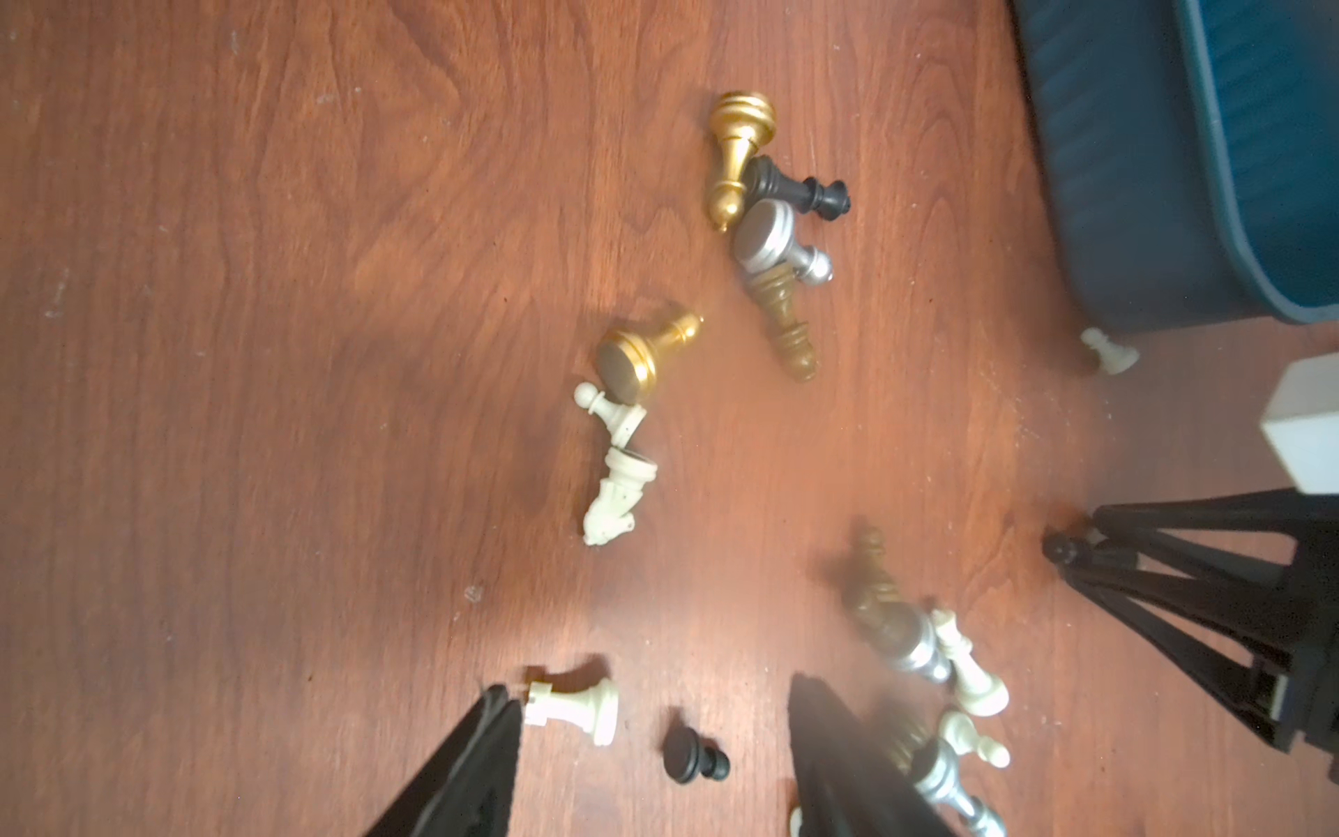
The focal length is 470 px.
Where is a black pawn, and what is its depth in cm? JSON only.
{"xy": [694, 759], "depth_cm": 15.7}
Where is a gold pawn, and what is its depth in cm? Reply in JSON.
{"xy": [774, 286], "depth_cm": 17.9}
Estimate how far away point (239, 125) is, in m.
0.138
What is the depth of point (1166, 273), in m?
0.202
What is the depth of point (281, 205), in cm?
14.0
